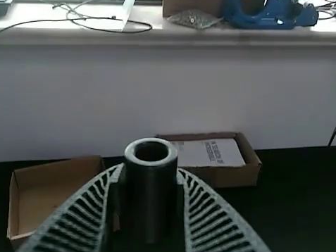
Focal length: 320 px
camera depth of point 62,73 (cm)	58.8
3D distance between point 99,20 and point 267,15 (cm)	29.0
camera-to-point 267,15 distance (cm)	55.4
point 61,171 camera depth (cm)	59.2
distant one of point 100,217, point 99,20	point 99,20
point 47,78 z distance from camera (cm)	58.7
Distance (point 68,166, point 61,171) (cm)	1.5
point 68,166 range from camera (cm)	59.2
